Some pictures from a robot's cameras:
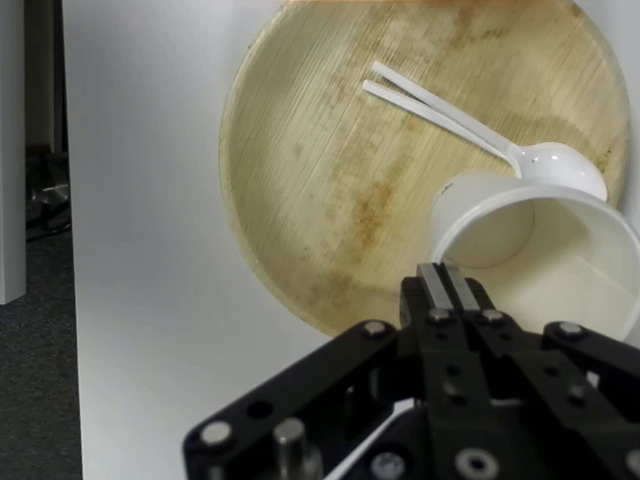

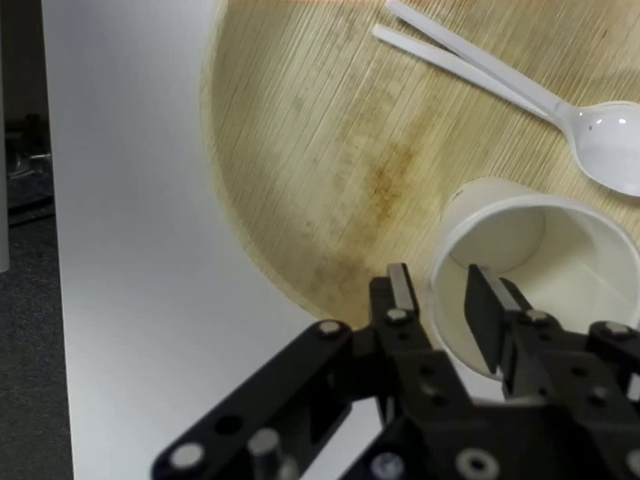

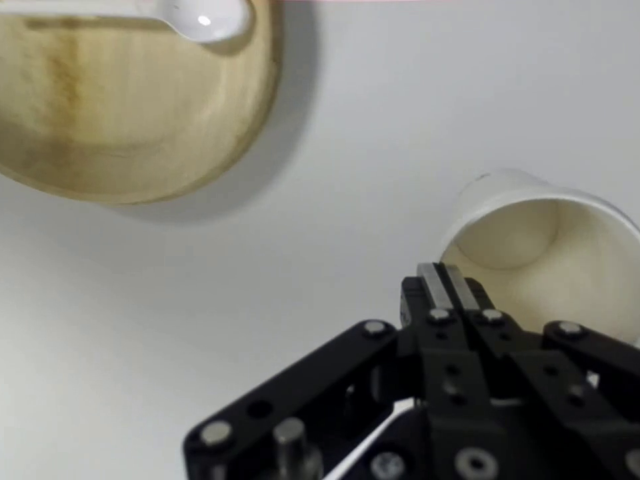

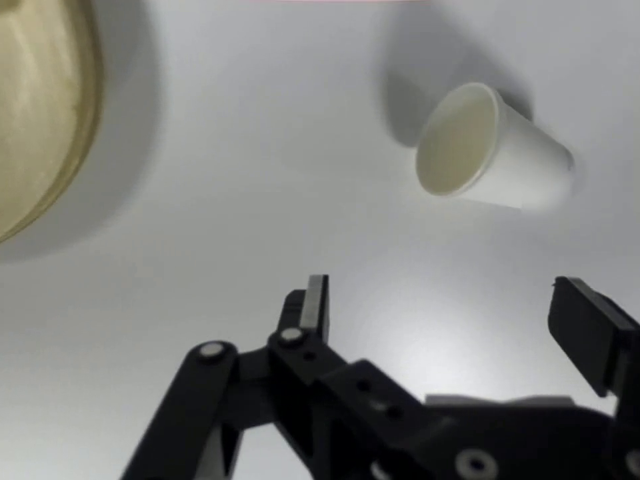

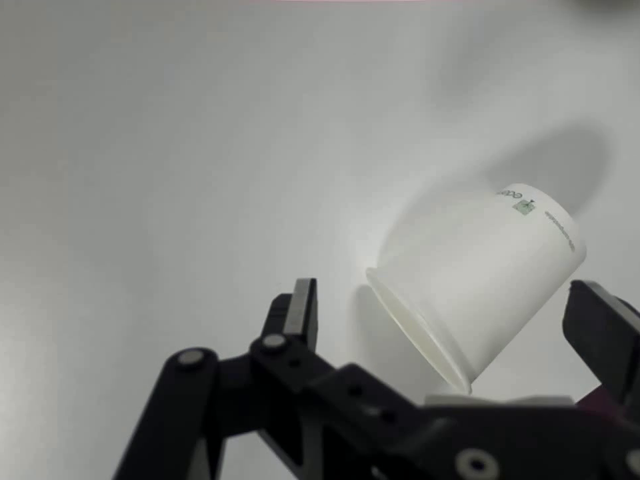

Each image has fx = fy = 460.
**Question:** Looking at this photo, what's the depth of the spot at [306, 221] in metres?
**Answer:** 0.243 metres

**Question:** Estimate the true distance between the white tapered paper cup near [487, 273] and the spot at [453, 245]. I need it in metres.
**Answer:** 0.020 metres

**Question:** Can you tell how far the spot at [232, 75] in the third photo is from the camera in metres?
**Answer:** 0.328 metres

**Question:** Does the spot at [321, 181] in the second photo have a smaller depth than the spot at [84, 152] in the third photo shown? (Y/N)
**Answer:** Y

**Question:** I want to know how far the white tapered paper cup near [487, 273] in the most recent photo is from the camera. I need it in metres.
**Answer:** 0.199 metres

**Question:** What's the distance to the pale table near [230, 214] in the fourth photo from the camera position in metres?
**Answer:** 0.343 metres

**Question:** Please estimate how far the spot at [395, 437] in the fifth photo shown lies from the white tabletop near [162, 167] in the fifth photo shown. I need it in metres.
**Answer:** 0.187 metres

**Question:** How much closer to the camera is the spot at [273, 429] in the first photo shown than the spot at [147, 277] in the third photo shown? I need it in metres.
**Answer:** 0.333 metres

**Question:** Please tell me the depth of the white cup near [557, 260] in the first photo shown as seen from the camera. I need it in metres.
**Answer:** 0.226 metres

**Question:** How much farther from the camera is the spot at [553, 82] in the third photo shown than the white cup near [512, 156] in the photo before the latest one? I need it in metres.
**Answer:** 0.060 metres

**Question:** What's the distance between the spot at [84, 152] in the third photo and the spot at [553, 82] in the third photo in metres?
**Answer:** 0.362 metres

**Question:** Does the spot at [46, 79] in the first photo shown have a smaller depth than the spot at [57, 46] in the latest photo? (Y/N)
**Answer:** N

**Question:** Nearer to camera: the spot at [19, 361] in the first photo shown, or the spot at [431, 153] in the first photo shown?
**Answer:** the spot at [431, 153] in the first photo shown

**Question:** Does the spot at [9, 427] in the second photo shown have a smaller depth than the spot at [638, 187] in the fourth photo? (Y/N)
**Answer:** N

